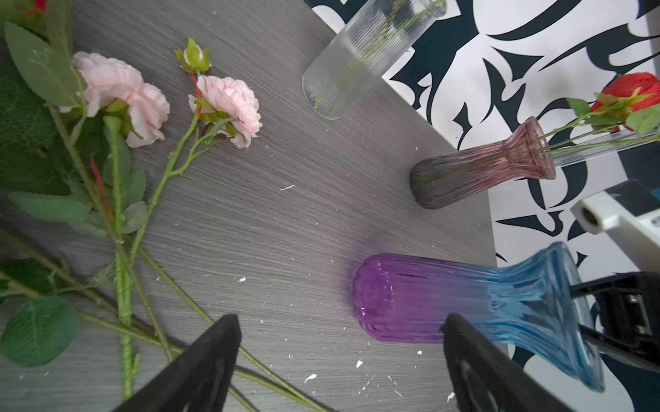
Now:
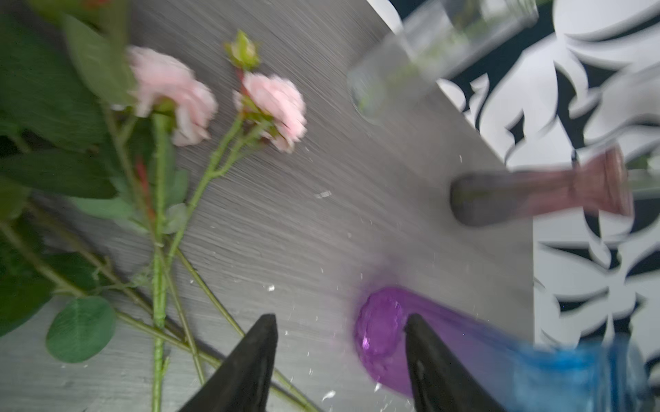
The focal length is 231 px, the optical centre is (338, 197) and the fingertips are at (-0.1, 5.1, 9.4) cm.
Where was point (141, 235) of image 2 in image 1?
[100, 237]
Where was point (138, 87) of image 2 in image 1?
[84, 89]
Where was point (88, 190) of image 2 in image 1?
[38, 186]
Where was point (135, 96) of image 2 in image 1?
[82, 98]
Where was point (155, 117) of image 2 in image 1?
[107, 119]
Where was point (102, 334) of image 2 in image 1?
[63, 333]
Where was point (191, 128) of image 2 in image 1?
[145, 127]
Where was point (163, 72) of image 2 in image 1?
[110, 73]
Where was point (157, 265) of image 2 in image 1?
[119, 263]
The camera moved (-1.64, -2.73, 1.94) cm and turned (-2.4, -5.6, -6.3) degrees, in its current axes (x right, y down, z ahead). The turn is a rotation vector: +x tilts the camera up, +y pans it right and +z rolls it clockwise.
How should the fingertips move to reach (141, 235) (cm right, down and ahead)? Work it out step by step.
In image 1: (100, 237)
Lens distortion: small
Corrected for the turn = (100, 237) rotated by (2.4, 5.6, 6.3) degrees = (141, 201)
Parallax in y = 201 - 235 = -34 px
Pixels from centre = 201 - 197 = 4 px
Depth = (focal length * move down - pixels from centre * move ahead) / parallax = (231 * (-2.73) - 4 * 1.94) / (-34) = (-630.63 - 7.76) / (-34) = -638.39 / (-34) = 18.8 cm
Right of the camera ≈ -16.1 cm
Down from the camera ≈ 2.9 cm
From the fingertips = (right, down, depth) - fingertips = (-16.1, 2.9, 18.8) - (-0.1, 5.1, 9.4) = (-16.0, -2.2, 9.4) cm
Is that point where the fingertips would close? no
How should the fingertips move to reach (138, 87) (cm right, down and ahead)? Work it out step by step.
In image 1: (84, 89)
Lens distortion: small
Corrected for the turn = (84, 89) rotated by (2.4, 5.6, 6.3) degrees = (137, 63)
Parallax in y = 63 - 87 = -24 px
Pixels from centre = 63 - 197 = -134 px
Depth = (focal length * move down - pixels from centre * move ahead) / parallax = (231 * (-2.73) - (-134) * 1.94) / (-24) = (-630.63 - (-259.96)) / (-24) = -370.67 / (-24) = 15.4 cm
Right of the camera ≈ -13.4 cm
Down from the camera ≈ -6.9 cm
From the fingertips = (right, down, depth) - fingertips = (-13.4, -6.9, 15.4) - (-0.1, 5.1, 9.4) = (-13.3, -12.0, 6.0) cm
Is that point where the fingertips would close? no
